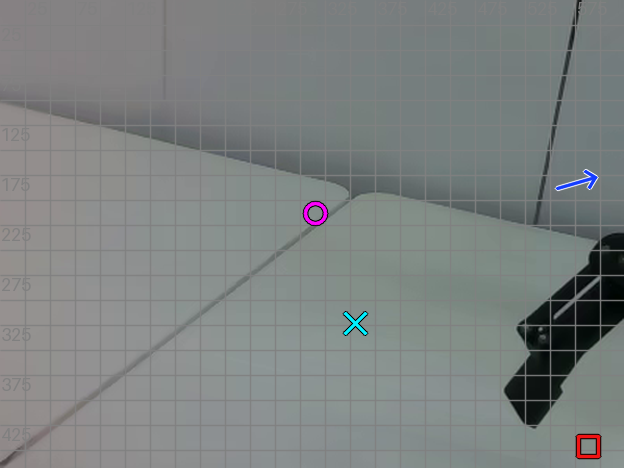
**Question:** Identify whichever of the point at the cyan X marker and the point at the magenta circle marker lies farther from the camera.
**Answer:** point at the magenta circle marker

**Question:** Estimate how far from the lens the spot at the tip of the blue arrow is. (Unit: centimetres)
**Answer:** 80.1

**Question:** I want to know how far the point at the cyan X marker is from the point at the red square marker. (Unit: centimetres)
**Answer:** 18.0

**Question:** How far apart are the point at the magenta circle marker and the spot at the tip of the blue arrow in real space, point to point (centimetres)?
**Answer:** 24.0

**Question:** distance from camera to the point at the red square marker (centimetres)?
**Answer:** 51.9

